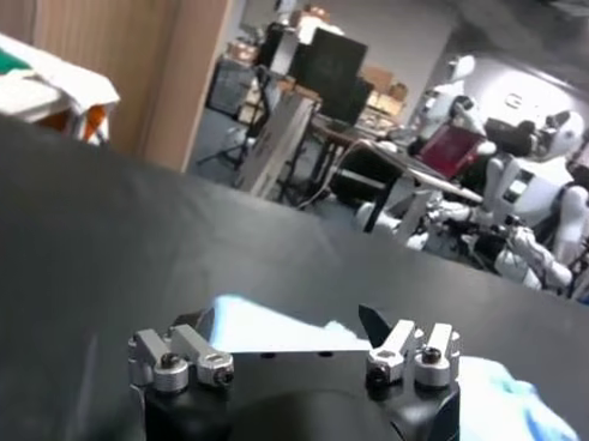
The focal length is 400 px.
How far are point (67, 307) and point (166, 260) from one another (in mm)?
105

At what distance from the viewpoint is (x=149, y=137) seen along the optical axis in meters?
1.797

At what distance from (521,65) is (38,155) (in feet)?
25.659

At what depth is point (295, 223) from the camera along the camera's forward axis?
1.834 ft

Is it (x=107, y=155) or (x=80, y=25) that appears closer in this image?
(x=107, y=155)

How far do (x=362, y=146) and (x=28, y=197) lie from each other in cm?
191.2

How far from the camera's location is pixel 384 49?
6.829 meters

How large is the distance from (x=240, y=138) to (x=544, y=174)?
289.2cm

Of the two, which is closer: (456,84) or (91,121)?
(91,121)

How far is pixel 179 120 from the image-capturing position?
4.943ft

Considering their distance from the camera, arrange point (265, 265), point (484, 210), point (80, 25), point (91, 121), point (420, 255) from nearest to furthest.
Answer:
point (265, 265)
point (420, 255)
point (91, 121)
point (80, 25)
point (484, 210)

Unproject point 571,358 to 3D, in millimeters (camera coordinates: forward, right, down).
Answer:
(518, 353, 177)

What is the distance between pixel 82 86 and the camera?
0.867m

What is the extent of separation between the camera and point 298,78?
7.238 feet

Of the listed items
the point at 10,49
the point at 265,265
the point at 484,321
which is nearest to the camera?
the point at 265,265

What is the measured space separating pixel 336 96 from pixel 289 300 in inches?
76.35

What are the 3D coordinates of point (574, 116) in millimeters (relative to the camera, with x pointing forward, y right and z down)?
(1773, 1216, -452)

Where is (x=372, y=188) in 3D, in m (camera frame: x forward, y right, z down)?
(4.078, 0.788, -0.324)

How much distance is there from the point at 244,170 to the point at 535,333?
2656 millimetres

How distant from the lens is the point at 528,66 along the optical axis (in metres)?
6.646

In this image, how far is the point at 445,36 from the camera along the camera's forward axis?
6.724 meters

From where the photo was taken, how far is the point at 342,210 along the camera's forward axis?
12.501 ft

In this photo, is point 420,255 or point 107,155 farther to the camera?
point 420,255
